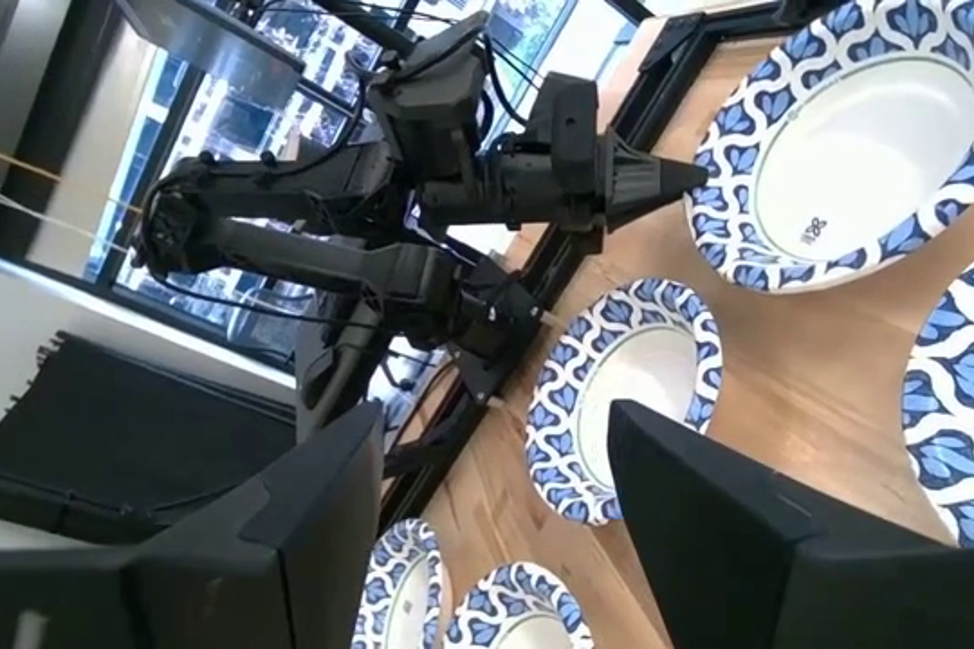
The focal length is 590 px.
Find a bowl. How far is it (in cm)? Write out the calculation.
Location: (635, 350)
Endpoints: (534, 482), (706, 306)
Size in the image = sqrt((706 - 534)^2 + (482 - 306)^2) = 246 px
Real size: about 17.8 cm
Depth = focal length * real size / size in the image = 590 * 17.8 / 246 = 42.7 cm
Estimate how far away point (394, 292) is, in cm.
55.5
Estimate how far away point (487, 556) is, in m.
0.528
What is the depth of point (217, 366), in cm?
325.8
